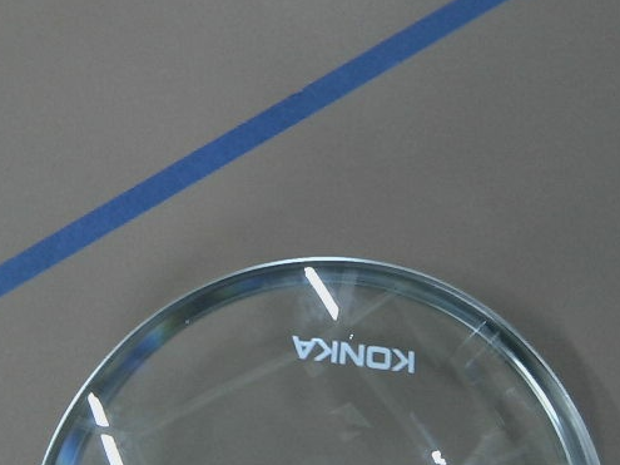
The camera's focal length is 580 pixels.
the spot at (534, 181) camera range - 214 mm
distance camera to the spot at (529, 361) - 196 mm
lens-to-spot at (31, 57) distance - 216 mm
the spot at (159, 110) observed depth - 215 mm
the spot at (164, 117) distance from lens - 215 mm
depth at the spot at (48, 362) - 205 mm
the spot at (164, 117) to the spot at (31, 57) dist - 55 mm
